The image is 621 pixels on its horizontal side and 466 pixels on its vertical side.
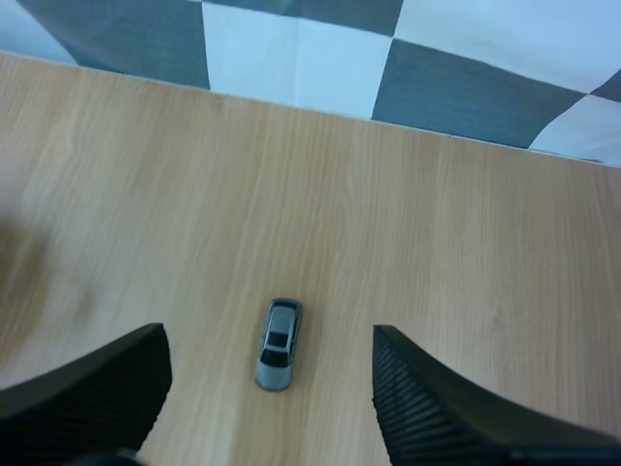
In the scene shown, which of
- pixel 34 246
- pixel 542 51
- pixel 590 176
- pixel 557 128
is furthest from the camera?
pixel 590 176

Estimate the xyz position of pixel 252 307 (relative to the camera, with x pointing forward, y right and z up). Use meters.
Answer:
(0.296, -0.047, -0.055)

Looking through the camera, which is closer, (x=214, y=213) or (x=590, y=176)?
(x=214, y=213)

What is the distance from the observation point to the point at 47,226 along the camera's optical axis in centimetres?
30.5

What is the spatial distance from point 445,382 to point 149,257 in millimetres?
275

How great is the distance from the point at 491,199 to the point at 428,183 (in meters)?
0.060

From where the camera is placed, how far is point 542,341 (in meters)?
0.306

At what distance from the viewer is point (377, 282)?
1.016ft

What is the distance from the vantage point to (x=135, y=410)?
0.308 ft

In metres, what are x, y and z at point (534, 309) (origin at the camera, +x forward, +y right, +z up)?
(0.313, 0.186, -0.061)

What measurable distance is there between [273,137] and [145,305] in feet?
0.587

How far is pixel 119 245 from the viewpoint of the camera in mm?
303

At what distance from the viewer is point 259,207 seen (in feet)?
1.052

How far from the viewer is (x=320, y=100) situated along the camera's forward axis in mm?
351

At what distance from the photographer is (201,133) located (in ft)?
1.109

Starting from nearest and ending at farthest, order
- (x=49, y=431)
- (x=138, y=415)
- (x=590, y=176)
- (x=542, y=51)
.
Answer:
(x=49, y=431)
(x=138, y=415)
(x=542, y=51)
(x=590, y=176)

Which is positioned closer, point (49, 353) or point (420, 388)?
point (420, 388)

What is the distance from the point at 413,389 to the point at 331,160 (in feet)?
0.904

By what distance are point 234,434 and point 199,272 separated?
0.405ft

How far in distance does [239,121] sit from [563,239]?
1.020 feet

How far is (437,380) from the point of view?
79 millimetres

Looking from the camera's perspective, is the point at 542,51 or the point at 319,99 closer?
the point at 542,51

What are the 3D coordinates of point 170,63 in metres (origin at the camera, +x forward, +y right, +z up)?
(0.340, -0.130, 0.158)
